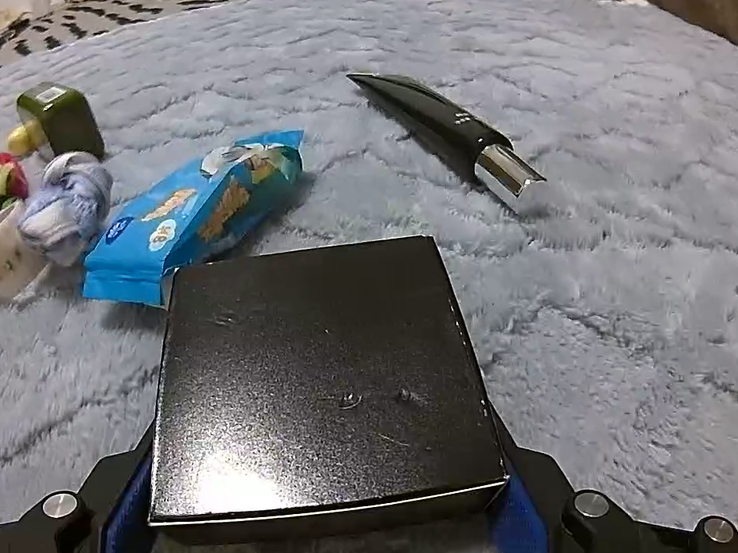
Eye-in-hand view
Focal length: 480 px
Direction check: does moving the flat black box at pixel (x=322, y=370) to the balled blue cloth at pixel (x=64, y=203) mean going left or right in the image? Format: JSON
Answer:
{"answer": "left"}
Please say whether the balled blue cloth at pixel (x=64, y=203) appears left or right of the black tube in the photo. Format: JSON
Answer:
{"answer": "left"}
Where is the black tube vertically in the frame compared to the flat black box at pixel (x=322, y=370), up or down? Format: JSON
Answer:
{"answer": "up"}
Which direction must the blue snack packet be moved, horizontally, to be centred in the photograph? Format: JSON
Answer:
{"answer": "right"}
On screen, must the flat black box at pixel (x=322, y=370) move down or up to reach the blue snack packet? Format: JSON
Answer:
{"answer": "up"}
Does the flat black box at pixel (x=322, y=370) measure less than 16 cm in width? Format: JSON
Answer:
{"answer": true}
